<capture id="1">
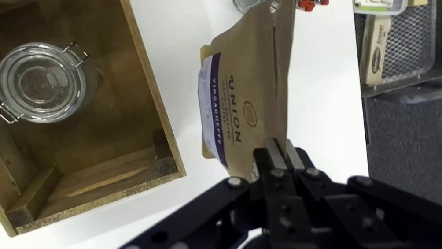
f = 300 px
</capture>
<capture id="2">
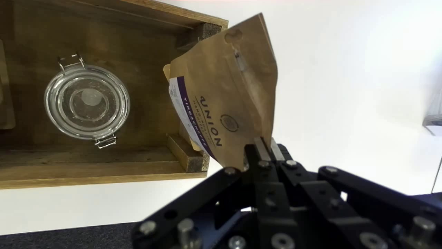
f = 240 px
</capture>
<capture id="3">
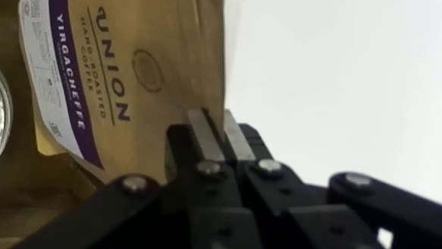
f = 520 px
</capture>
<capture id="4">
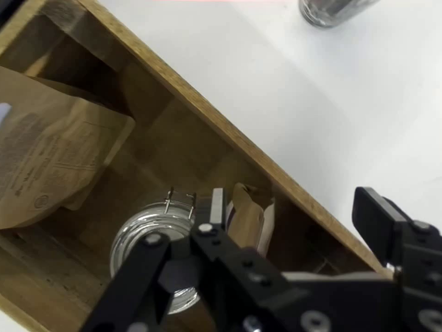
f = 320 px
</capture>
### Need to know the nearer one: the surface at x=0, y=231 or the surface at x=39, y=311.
The surface at x=39, y=311.

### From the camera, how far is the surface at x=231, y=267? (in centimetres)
Approximately 9.1 centimeters.

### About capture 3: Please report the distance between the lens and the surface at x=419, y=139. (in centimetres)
Approximately 66.4 centimeters.

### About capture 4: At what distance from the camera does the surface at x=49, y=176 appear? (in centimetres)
Approximately 27.4 centimeters.

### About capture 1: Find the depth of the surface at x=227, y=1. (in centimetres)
Approximately 49.0 centimeters.

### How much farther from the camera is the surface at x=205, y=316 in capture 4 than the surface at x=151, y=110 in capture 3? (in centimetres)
20.3 centimeters.

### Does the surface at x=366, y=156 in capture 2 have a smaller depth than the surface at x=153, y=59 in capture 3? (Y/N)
N.

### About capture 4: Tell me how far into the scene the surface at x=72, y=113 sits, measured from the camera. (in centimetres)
Approximately 25.0 centimeters.

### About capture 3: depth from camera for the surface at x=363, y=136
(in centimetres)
Approximately 61.6 centimeters.

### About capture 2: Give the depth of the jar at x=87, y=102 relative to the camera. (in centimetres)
Approximately 29.3 centimeters.

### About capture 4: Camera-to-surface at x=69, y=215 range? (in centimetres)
Approximately 37.0 centimeters.

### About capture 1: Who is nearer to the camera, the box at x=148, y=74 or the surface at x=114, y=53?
The box at x=148, y=74.

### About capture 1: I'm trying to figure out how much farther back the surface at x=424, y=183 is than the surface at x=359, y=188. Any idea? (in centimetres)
Approximately 161.0 centimeters.

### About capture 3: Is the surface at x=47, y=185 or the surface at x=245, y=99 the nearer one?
The surface at x=47, y=185.

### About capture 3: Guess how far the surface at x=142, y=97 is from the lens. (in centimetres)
Approximately 18.8 centimeters.

